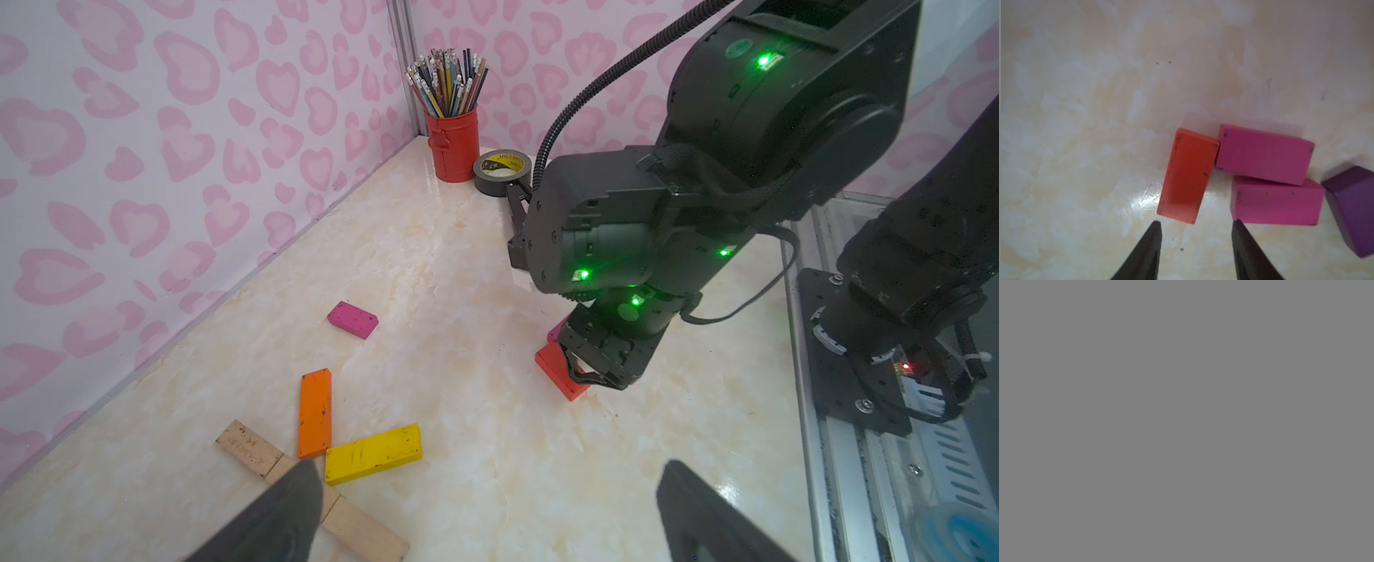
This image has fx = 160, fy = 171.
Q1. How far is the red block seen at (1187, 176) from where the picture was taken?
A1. 10.5 cm

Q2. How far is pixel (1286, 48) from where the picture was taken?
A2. 10.0 cm

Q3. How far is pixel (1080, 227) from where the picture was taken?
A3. 14.1 cm

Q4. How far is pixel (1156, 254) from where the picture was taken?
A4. 8.5 cm

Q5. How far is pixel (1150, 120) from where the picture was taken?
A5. 11.7 cm

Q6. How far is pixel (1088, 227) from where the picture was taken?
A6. 14.0 cm

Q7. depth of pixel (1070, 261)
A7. 15.0 cm

